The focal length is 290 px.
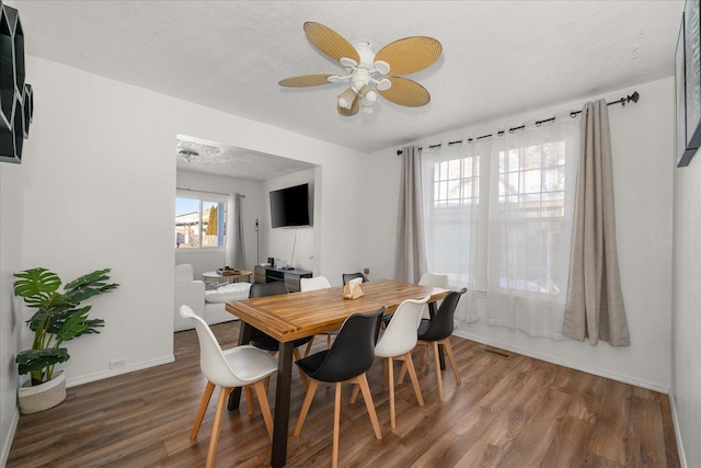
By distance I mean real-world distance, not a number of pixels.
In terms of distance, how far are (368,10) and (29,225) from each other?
9.58ft

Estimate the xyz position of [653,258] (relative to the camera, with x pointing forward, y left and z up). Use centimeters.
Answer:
(248, -262, -21)

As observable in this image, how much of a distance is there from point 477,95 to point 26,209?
3941mm

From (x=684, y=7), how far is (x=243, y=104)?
3.37 m

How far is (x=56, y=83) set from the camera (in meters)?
2.31

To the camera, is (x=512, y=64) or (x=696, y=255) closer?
(x=696, y=255)

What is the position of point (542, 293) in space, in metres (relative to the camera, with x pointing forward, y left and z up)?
(3.00, -2.00, -0.62)

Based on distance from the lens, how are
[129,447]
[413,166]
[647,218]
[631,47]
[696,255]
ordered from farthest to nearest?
[413,166] > [647,218] > [631,47] > [129,447] > [696,255]

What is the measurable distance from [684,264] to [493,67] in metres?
1.85

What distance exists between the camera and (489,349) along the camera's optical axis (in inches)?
131

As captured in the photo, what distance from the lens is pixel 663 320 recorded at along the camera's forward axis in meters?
2.44

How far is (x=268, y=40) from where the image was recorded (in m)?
2.03

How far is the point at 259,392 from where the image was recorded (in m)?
1.68

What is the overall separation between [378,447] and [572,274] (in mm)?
2381

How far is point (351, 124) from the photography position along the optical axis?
3602 mm

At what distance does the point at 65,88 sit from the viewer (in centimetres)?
235

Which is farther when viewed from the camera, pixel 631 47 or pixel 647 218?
pixel 647 218

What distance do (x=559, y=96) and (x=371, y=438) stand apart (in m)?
3.39

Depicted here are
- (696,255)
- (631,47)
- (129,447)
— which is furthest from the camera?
(631,47)

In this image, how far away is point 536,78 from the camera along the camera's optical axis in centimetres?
248

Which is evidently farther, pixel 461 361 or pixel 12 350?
pixel 461 361

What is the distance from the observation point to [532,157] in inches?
121

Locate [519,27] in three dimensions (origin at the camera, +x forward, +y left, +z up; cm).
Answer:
(187, -110, 134)
